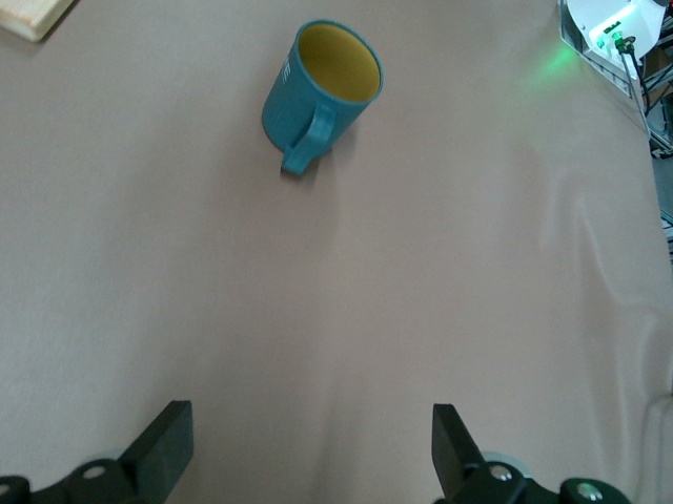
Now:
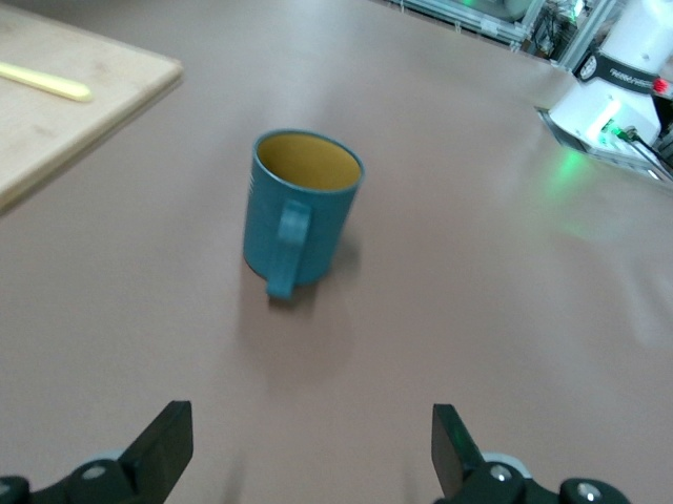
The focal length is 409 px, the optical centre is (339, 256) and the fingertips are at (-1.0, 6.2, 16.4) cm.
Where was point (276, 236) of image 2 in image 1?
[305, 132]
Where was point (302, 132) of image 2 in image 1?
[338, 25]
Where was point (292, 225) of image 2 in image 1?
[321, 126]
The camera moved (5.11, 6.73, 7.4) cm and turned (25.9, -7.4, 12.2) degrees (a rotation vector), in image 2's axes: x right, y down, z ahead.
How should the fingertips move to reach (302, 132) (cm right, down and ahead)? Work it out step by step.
Same point in image 1: (338, 25)
Lens distortion: small
Without the rotation = (338, 25) rotated by (-25.9, 7.4, -12.2) degrees = (364, 229)
Disparity in y = 229 - 132 = 97 px
Pixels from centre = 229 - 256 = -27 px
Depth = (focal length × move down - pixels from centre × move ahead) / disparity = (409 × 6.73 - (-27) × 7.4) / 97 = (2752.57 - (-199.8)) / 97 = 2952.37 / 97 = 30.4 cm
Right of the camera = (x - centre x) × depth / focal length = (302 - 339) × 30.4 / 409 = -2.8 cm
Down from the camera = (y - centre y) × depth / focal length = (132 - 256) × 30.4 / 409 = -9.2 cm
From the fingertips = (right, down, depth) - fingertips = (-2.8, -9.2, 30.4) - (-1.0, 6.2, 16.4) = (-1.8, -15.4, 14.0) cm
Would the fingertips close on that exact spot? no
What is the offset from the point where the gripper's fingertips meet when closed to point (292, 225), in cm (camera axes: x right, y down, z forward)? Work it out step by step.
Same point in image 1: (321, 126)
Lens distortion: small
Without the rotation = (321, 126) rotated by (-25.9, 7.4, -12.2) degrees = (367, 315)
Disparity in y = 315 - 225 = 90 px
Pixels from centre = 315 - 256 = 59 px
Depth = (focal length × move down - pixels from centre × move ahead) / disparity = (409 × 6.73 - 59 × 7.4) / 90 = (2752.57 - 436.6) / 90 = 2315.97 / 90 = 25.7 cm
Right of the camera = (x - centre x) × depth / focal length = (292 - 339) × 25.7 / 409 = -3.0 cm
Down from the camera = (y - centre y) × depth / focal length = (225 - 256) × 25.7 / 409 = -1.9 cm
From the fingertips = (right, down, depth) - fingertips = (-3.0, -1.9, 25.7) - (-1.0, 6.2, 16.4) = (-2.0, -8.1, 9.3) cm
Would the fingertips close on that exact spot? no
